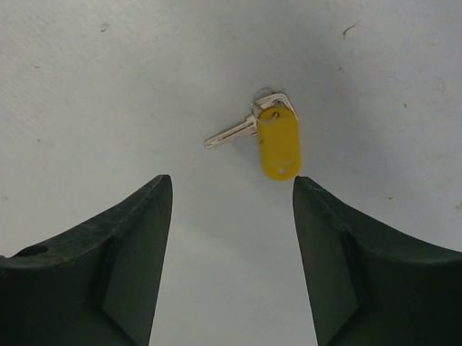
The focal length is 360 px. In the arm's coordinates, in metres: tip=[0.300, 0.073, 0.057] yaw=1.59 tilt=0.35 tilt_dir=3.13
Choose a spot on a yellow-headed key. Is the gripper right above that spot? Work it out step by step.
Yellow-headed key: at (277, 143)
Where the gripper would land: (231, 123)
Gap right in the picture ≈ 0.025 m
Gap up in the picture ≈ -0.010 m
Picture right, in the arm's axes = (cos(yaw), sin(yaw)) = (cos(1.59), sin(1.59)) = (-0.019, 1.000)
Picture up, in the arm's axes = (-sin(yaw), cos(yaw)) = (-1.000, -0.019)
Move = gap right × picture right + gap up × picture up = 0.025 × (-0.019, 1.000) + (-0.010) × (-1.000, -0.019) = (0.010, 0.025) m
Goal = tip + move = (0.300, 0.073) + (0.010, 0.025) = (0.310, 0.098) m
Distance to move = √(0.010² + 0.025²) = 0.027 m
Lined up (within 0.02 m)? 0.027 ≥ 0.02, so no
